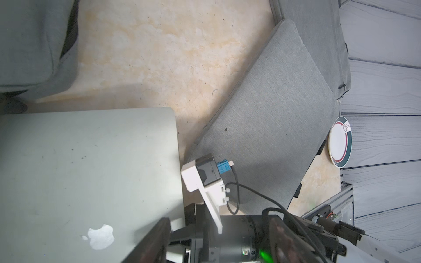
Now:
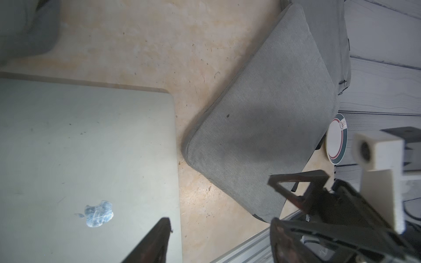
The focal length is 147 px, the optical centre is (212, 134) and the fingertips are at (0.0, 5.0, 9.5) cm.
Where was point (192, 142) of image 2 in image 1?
[193, 156]
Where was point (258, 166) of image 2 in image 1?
[258, 175]
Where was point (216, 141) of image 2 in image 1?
[215, 154]
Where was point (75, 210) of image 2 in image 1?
[80, 232]
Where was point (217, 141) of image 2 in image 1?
[216, 154]
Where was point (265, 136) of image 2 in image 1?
[263, 146]
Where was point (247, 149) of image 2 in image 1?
[246, 159]
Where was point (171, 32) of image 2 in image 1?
[171, 59]
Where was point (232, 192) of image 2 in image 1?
[234, 200]
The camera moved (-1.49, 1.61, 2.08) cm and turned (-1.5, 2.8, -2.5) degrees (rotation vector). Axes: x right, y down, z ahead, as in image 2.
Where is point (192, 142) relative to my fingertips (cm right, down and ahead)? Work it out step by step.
Same point in image 1: (193, 156)
Lens distortion: small, but non-square pixels can throw off triangulation
Depth by eye ≈ 23.0 cm
Right of the camera = (x - centre x) × depth / focal length = (192 - 212) × 23.0 / 147 = -3.1 cm
Down from the camera = (y - centre y) × depth / focal length = (142 - 134) × 23.0 / 147 = 1.3 cm
Offset = (right, down, depth) - fingertips = (-3.1, 1.3, 23.0) - (0.0, 5.0, 9.5) = (-3.1, -3.7, 13.5) cm
Between the fingers? no
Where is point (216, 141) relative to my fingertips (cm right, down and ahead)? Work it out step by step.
Same point in image 1: (215, 154)
Lens distortion: small
Corrected for the turn = (215, 154) rotated by (1.5, -2.8, 2.5) degrees = (207, 150)
Parallax in x = 207 - 216 = -9 px, too small to triangulate
Depth by eye ≈ 24.9 cm
Right of the camera = (x - centre x) × depth / focal length = (216 - 212) × 24.9 / 147 = 0.7 cm
Down from the camera = (y - centre y) × depth / focal length = (141 - 134) × 24.9 / 147 = 1.2 cm
Offset = (right, down, depth) - fingertips = (0.7, 1.2, 24.9) - (0.0, 5.0, 9.5) = (0.7, -3.8, 15.4) cm
Between the fingers? no
